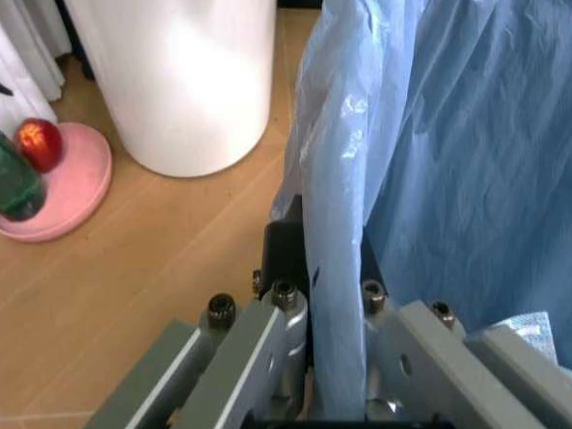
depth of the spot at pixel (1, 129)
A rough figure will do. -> Around 52 centimeters
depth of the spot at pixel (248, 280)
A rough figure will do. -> Around 54 centimeters
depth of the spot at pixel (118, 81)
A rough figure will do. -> Around 51 centimeters
